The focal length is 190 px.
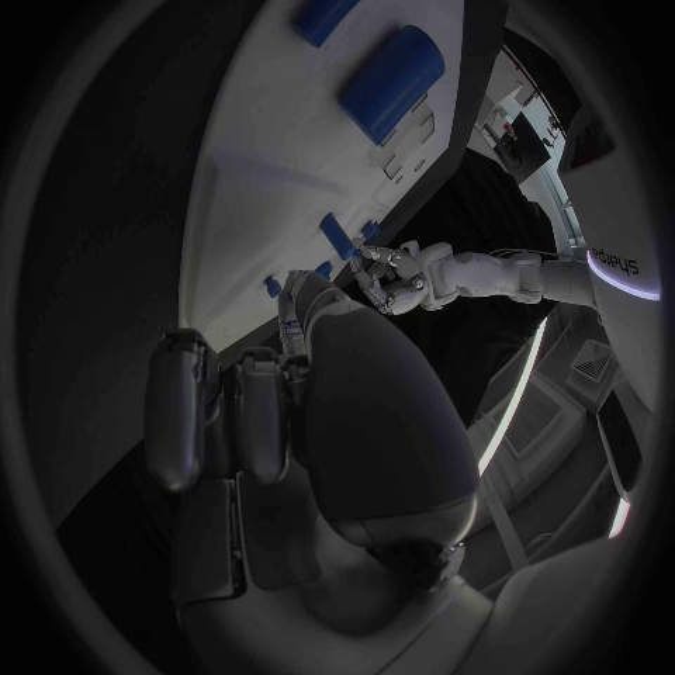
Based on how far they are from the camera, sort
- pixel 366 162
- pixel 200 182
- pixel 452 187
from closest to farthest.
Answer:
pixel 200 182, pixel 366 162, pixel 452 187

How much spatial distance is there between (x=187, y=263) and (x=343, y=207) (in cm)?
14.4

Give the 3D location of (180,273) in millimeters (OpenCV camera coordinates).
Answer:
(-96, -32, 95)

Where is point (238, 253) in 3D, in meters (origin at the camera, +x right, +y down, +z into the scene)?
(-0.059, -0.042, 0.105)

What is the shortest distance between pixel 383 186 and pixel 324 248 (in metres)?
0.11

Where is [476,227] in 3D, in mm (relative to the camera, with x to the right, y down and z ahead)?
(1079, -667, 1095)

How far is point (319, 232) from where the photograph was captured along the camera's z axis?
0.18 meters

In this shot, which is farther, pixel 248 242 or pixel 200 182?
pixel 248 242

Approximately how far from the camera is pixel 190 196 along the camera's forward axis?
6.9 centimetres

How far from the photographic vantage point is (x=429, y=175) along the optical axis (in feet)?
1.09

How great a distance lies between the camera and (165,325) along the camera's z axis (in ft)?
0.37

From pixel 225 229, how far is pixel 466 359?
4.436 ft

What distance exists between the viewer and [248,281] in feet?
0.46

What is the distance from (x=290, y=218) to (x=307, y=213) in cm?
1.7

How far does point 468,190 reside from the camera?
3.442 feet

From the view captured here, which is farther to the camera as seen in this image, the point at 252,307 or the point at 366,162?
the point at 252,307

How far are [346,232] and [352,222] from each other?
1.5 centimetres

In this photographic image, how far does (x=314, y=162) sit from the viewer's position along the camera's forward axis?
0.11 metres

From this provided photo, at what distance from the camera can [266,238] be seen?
0.388 feet

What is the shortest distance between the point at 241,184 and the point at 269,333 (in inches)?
13.35

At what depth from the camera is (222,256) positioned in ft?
0.31

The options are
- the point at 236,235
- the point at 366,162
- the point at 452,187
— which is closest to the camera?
the point at 236,235

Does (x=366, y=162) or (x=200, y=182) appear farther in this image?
(x=366, y=162)
